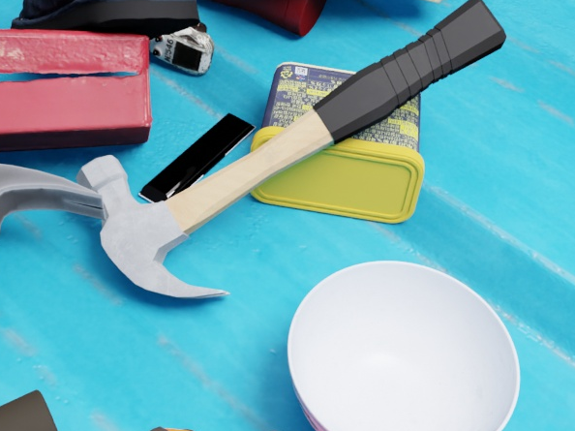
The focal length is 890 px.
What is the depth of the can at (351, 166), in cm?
73.5
